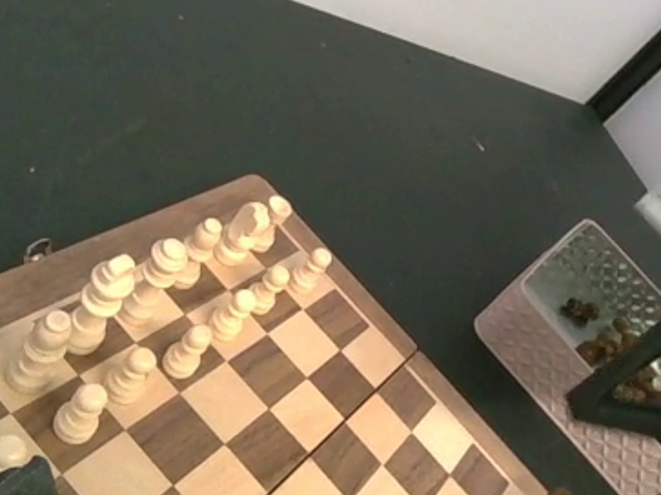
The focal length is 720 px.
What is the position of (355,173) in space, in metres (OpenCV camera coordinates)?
(0.020, -0.055, 0.538)

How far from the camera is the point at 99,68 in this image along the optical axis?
0.459 meters

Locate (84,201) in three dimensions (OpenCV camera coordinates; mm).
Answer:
(-128, -24, 386)

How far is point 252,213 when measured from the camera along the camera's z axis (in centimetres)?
35.7

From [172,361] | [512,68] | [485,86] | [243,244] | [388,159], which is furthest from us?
[512,68]

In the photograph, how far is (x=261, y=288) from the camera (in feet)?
1.182

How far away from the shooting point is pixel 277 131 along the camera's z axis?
0.519 m

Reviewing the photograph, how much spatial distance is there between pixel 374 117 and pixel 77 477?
410 mm

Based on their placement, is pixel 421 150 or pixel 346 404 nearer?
pixel 346 404

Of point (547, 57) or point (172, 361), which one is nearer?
point (172, 361)

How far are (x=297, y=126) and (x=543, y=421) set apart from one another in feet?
0.900

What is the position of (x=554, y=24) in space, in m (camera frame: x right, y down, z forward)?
(0.266, -0.264, 0.833)

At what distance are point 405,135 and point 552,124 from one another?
0.288m

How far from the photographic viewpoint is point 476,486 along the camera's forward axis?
1.216 ft

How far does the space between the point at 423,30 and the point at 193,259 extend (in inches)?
20.91

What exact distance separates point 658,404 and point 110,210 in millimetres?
294

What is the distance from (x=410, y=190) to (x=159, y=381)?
0.305 metres

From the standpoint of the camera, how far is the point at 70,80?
437mm

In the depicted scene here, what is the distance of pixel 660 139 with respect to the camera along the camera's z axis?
0.908 meters

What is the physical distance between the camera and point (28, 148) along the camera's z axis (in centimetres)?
38.8

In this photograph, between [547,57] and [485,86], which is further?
[547,57]

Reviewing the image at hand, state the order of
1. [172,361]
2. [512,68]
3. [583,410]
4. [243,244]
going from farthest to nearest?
[512,68] > [243,244] > [583,410] > [172,361]

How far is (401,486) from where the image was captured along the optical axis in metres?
0.344
